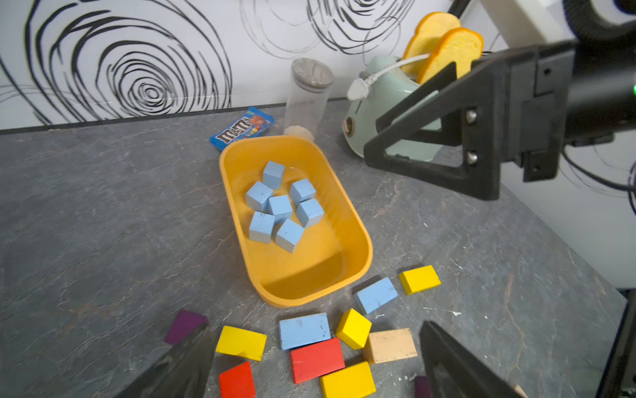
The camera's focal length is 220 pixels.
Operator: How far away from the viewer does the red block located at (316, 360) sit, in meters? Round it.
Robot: The camera is 0.25 meters from the red block located at (316, 360).
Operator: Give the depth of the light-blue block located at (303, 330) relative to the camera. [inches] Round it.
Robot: Close to 11 inches.
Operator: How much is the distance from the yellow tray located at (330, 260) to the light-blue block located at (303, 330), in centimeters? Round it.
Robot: It comes to 10 centimeters.
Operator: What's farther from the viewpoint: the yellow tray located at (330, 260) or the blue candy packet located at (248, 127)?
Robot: The blue candy packet, I'd say.
